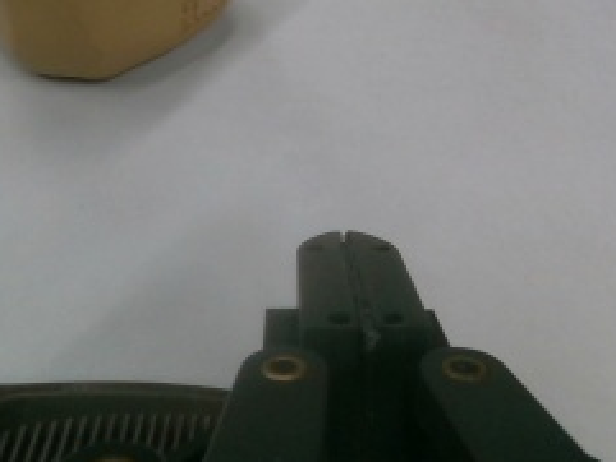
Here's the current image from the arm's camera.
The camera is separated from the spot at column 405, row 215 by 16 centimeters.
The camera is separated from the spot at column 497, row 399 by 7 centimeters.
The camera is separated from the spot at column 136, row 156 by 15 centimeters.
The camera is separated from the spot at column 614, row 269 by 17 centimeters.
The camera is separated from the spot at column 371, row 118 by 18 centimeters.
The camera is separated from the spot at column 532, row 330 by 15 centimeters.
